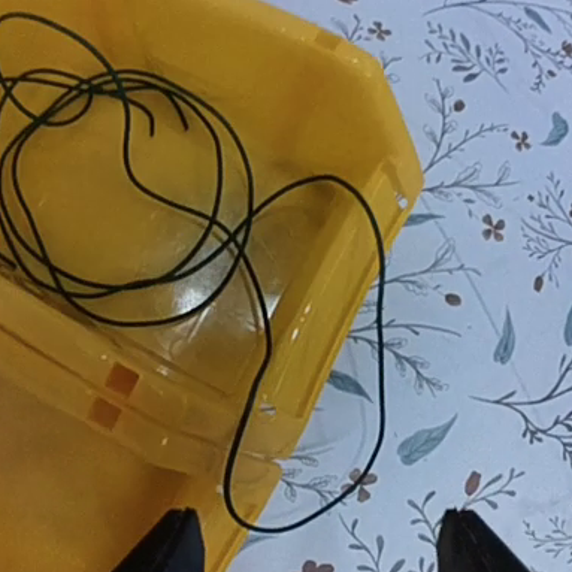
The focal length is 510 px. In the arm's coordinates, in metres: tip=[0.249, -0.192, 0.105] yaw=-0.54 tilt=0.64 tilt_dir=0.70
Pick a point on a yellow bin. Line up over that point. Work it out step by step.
Yellow bin: at (23, 436)
Spot straight below the gripper: (274, 469)
Gap right in the picture: about -0.095 m
Gap up in the picture: about 0.001 m
Picture right, in the arm's axes = (cos(yaw), sin(yaw)) = (cos(-0.54), sin(-0.54)) = (0.858, -0.514)
Picture up, in the arm's axes = (-sin(yaw), cos(yaw)) = (0.514, 0.858)
Move = gap right * picture right + gap up * picture up = -0.095 * (0.858, -0.514) + 0.001 * (0.514, 0.858) = (-0.081, 0.050) m
Target = tip + move = (0.249, -0.192) + (-0.081, 0.050) = (0.168, -0.142) m
Distance to move = sqrt((-0.081)^2 + 0.050^2) = 0.095 m
Lined up to begin with (within 0.02 m)? 0.095 >= 0.02, so no
